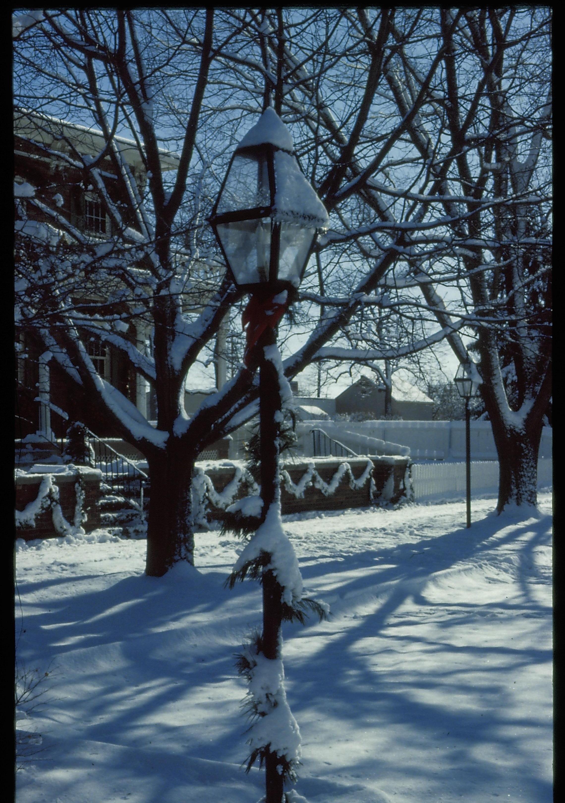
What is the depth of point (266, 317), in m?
3.240
